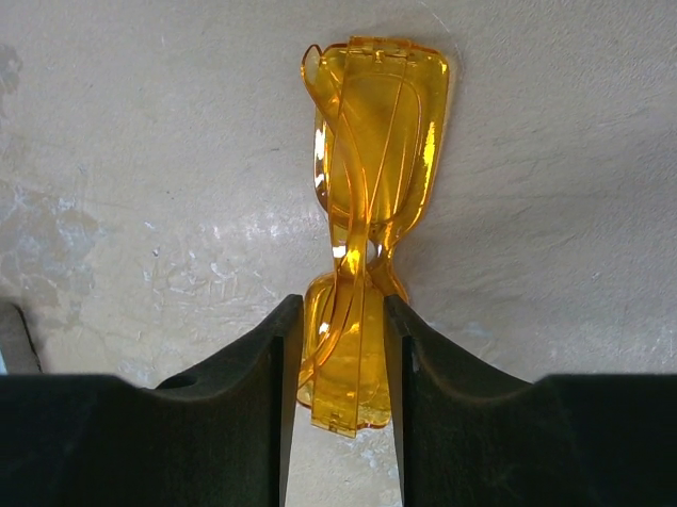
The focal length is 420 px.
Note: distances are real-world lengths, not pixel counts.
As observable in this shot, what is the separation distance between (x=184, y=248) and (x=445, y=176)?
0.389 feet

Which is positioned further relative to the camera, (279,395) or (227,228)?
(227,228)

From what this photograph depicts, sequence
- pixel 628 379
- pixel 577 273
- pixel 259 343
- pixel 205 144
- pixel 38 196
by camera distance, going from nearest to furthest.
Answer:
pixel 628 379 < pixel 259 343 < pixel 577 273 < pixel 205 144 < pixel 38 196

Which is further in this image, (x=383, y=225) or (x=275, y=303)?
(x=275, y=303)

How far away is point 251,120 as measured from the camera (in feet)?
0.545

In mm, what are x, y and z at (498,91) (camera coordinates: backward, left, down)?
(-136, -52, -53)

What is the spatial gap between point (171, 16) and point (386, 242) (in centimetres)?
12.3

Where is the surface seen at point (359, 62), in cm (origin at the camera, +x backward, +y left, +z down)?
(-13.9, -0.7, -6.3)

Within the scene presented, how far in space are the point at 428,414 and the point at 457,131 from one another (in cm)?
10.2

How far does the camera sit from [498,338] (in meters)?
0.156

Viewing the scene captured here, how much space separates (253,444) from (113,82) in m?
0.173

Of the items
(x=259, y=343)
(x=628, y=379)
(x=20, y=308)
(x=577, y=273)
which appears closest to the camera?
(x=628, y=379)

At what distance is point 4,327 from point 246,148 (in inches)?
6.99

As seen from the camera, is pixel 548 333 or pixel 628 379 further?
pixel 548 333

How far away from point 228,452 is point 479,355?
0.121 m

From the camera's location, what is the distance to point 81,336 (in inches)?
8.96

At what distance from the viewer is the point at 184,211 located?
0.186m

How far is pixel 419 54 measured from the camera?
13.5cm

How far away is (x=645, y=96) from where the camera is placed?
0.124 m

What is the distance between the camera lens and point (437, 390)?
0.068 metres

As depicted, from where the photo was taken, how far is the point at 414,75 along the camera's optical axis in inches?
5.39

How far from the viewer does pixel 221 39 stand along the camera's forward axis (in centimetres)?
16.2

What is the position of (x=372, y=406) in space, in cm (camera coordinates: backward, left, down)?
(-17.3, -1.4, 6.4)
